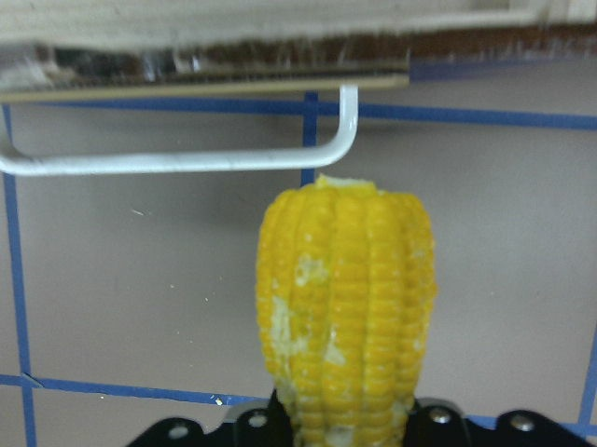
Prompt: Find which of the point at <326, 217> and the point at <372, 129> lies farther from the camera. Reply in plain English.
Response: Of the point at <326, 217> and the point at <372, 129>, the one with the larger depth is the point at <372, 129>.

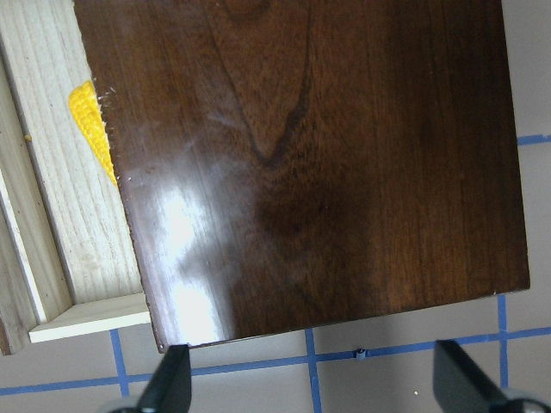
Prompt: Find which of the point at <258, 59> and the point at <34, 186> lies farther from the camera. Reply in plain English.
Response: Of the point at <258, 59> and the point at <34, 186>, the one with the larger depth is the point at <34, 186>.

